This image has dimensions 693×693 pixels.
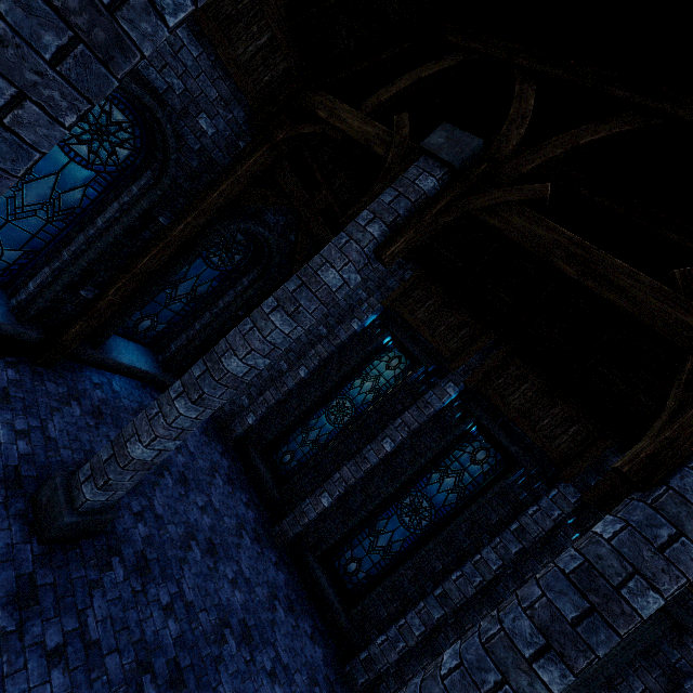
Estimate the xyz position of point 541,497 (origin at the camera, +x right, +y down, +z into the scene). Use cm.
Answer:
(380, 294, 674)

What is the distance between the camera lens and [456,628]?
21.8 ft

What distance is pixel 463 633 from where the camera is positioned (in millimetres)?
6590

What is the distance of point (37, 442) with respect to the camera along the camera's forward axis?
5.23 metres

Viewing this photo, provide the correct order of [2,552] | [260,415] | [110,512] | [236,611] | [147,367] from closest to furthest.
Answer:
[2,552]
[110,512]
[236,611]
[147,367]
[260,415]

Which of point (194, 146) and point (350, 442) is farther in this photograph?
point (350, 442)

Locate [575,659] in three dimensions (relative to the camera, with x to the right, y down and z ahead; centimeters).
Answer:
(159, 218, 241)

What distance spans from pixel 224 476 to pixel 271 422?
71.0 inches

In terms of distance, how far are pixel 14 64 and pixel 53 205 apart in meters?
4.92

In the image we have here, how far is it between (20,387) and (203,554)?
4.17 metres

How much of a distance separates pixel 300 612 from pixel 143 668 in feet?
11.9

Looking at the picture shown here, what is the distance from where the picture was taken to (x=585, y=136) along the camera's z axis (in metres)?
3.96

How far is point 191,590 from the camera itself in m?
5.50

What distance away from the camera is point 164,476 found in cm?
682

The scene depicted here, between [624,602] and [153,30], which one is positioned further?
[624,602]

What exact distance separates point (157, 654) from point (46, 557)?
188cm

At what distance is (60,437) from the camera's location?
559cm

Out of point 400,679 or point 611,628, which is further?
point 400,679

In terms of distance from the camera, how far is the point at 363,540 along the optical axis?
26.2 feet

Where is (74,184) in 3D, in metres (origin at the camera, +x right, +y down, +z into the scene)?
(-4.32, -2.57, 5.49)

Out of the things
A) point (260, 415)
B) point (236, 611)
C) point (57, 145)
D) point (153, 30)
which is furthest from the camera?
point (260, 415)

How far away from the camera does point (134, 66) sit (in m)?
2.01

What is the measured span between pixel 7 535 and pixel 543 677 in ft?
18.5
